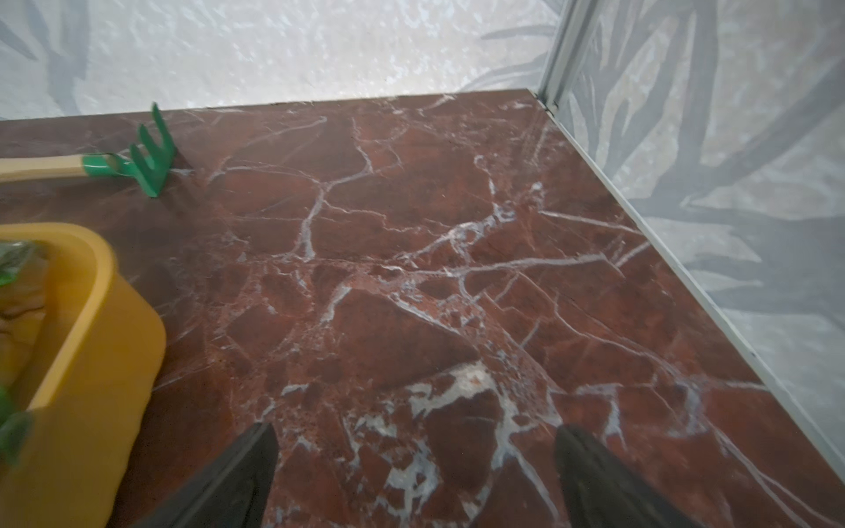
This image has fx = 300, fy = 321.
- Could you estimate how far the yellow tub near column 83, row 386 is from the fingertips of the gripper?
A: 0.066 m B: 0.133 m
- B
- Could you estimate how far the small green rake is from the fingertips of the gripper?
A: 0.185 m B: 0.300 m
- B
